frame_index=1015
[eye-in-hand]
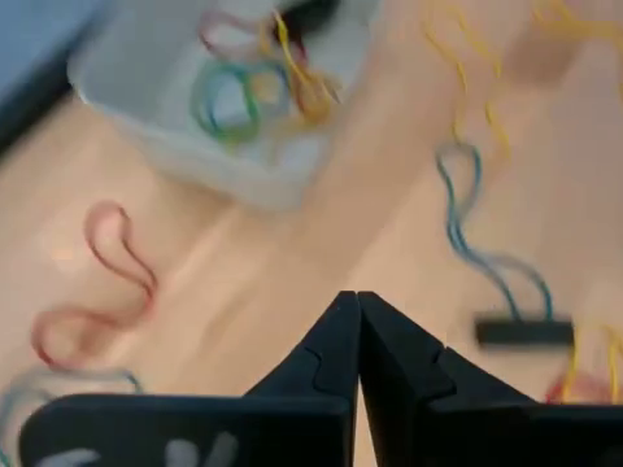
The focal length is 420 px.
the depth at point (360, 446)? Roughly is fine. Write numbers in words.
twenty-five centimetres
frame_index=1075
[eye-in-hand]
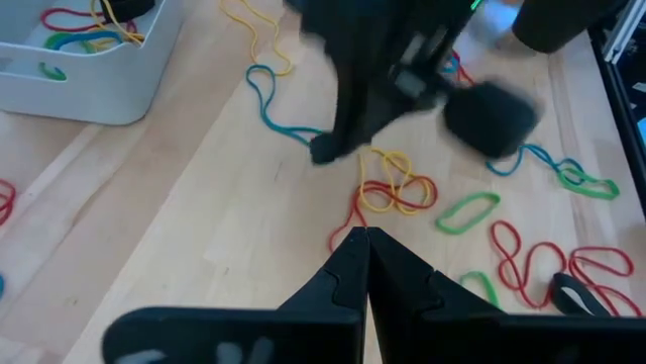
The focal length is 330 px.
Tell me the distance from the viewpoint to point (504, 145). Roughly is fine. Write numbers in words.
seventeen centimetres
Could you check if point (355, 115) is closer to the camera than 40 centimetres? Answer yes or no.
yes
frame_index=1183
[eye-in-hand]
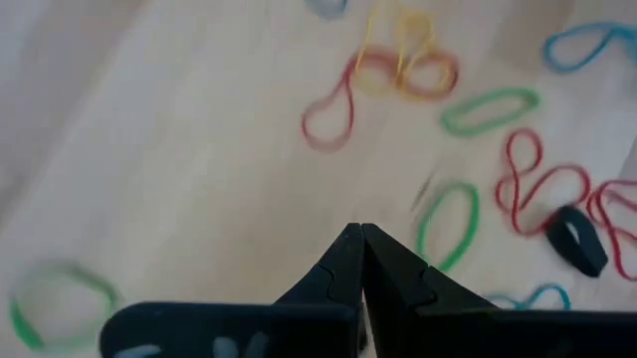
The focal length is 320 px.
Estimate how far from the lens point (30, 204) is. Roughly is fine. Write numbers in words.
twenty-one centimetres
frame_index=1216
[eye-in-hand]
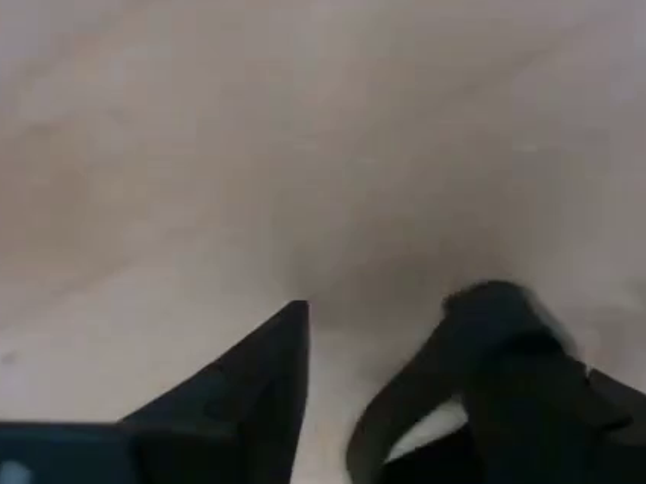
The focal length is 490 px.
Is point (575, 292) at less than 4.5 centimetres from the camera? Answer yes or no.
no
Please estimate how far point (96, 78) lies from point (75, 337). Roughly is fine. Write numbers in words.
six centimetres
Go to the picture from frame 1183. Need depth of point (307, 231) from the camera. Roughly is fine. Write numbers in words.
twenty-three centimetres
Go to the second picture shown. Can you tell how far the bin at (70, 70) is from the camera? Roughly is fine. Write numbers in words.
twenty-three centimetres
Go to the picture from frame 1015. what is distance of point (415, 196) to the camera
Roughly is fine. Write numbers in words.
thirty centimetres
